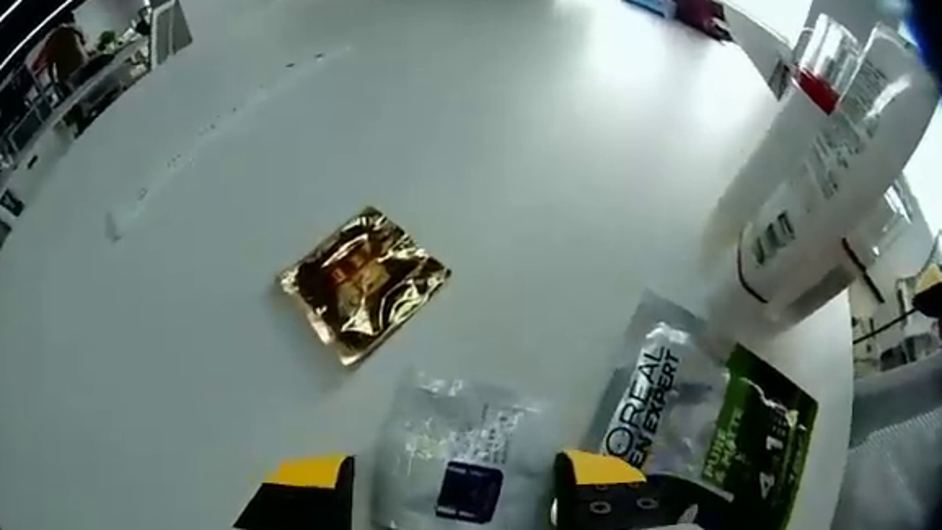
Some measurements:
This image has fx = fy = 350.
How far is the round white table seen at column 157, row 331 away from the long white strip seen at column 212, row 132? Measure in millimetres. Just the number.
195
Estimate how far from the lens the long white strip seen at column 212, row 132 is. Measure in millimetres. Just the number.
235
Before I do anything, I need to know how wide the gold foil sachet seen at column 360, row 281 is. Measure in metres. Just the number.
0.06
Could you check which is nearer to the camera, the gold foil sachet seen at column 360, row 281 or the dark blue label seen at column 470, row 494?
dark blue label
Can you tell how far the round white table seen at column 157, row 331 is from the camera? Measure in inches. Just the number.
6
